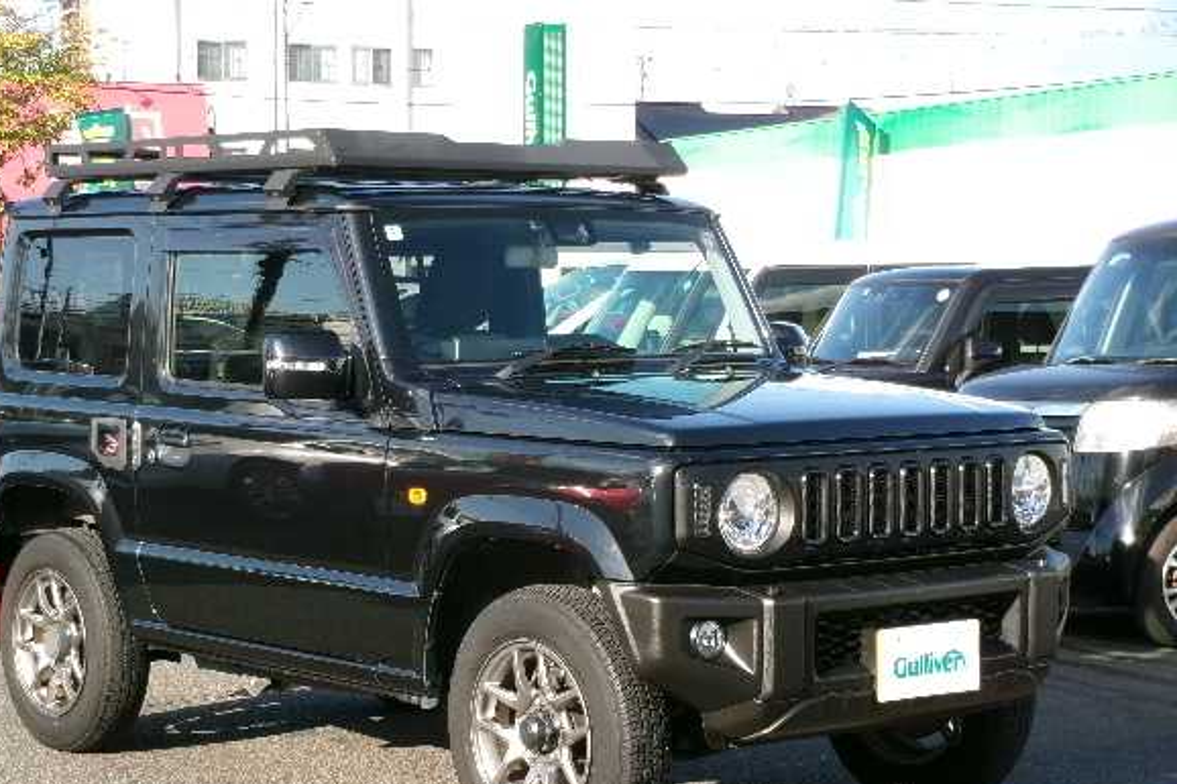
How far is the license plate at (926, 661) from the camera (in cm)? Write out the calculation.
Opposite edges: (873, 661), (980, 661)
Real span ≈ 25.0 cm
Span in pixels = 980 - 873 = 107 px
Focal length ≈ 2930 px
Distance = focal length × real span / span in pixels = 2930 × 25.0 / 107 = 684.6 cm
